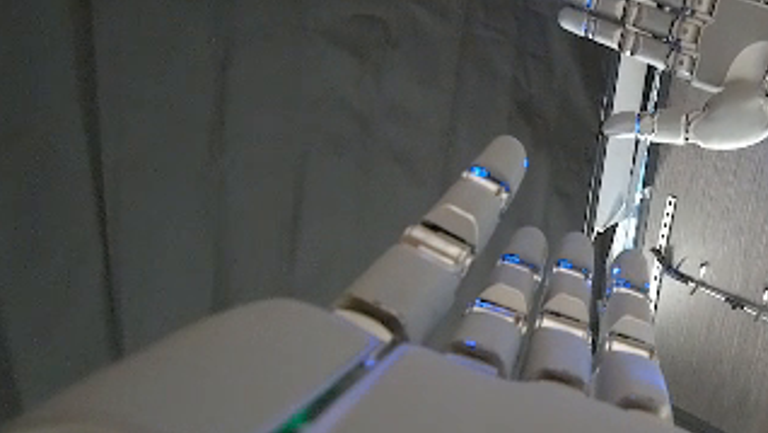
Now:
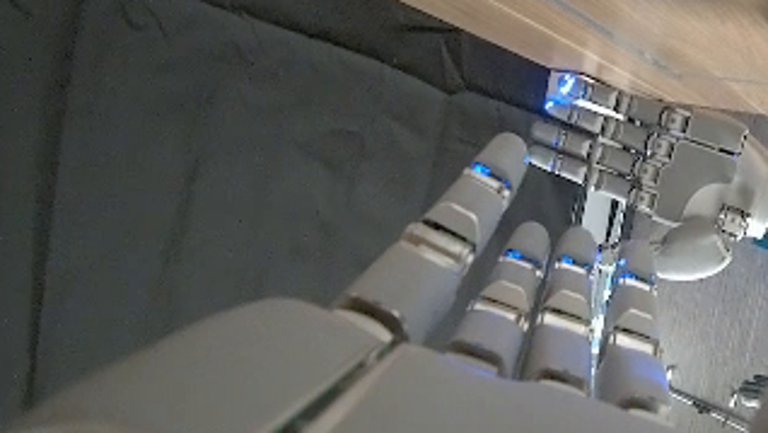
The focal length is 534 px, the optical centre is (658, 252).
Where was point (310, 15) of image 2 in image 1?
out of view
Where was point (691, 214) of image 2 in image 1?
[735, 77]
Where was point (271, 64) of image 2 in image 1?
out of view
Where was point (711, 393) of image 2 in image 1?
[745, 288]
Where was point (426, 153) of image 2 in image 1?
[450, 39]
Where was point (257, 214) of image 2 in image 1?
[290, 104]
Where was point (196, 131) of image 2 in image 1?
[221, 17]
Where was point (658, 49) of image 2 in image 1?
out of view
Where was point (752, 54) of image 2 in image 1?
out of view
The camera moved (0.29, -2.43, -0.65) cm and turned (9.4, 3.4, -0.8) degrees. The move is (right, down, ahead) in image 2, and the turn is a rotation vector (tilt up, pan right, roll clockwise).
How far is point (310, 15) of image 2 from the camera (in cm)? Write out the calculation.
Same point in image 1: out of view, so can't triangulate
Depth ≈ 64.2 cm
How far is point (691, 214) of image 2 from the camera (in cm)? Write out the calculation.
Same point in image 1: (735, 77)
Lens distortion: small, but non-square pixels can throw off triangulation
Depth ≈ 40.0 cm
